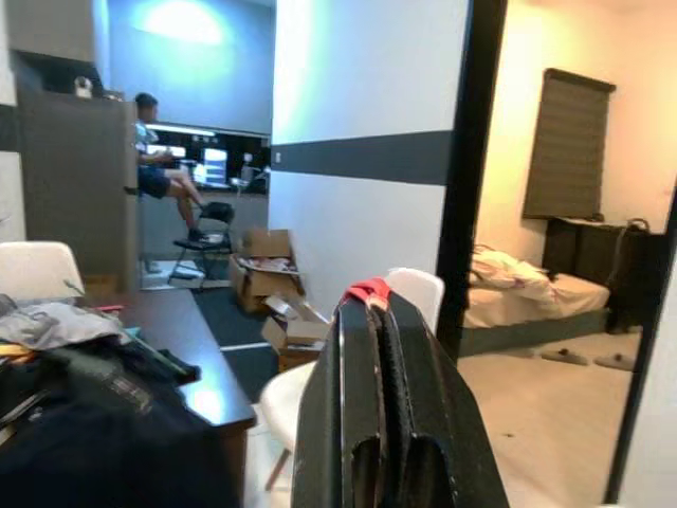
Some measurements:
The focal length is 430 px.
Question: What depth would a depth sensor at the camera report for the spot at [633, 423]?
[1] 1017 mm
[2] 1764 mm
Answer: 1

Question: For this image, is the spot at [438, 394] less than 30 mm away from the camera?
[1] No
[2] Yes
Answer: 1

Question: In terms of distance from the camera, by what margin does the spot at [642, 424] exceed the spot at [381, 368]?
[1] 929 mm
[2] 1530 mm
Answer: 1

